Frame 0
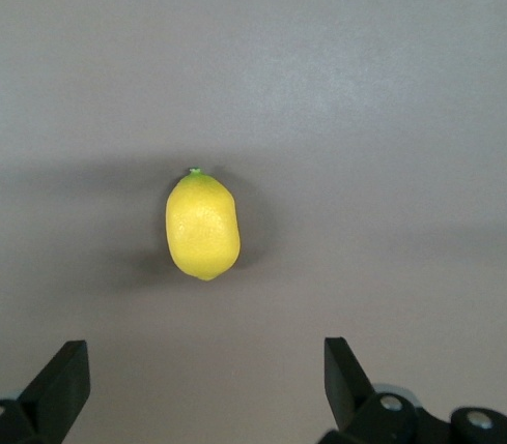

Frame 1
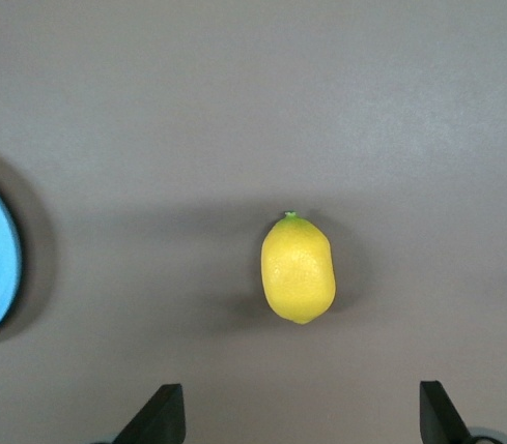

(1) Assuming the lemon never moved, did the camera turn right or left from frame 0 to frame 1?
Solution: left
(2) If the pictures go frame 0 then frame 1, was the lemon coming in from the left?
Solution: yes
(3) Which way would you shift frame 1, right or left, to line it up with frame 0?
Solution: left
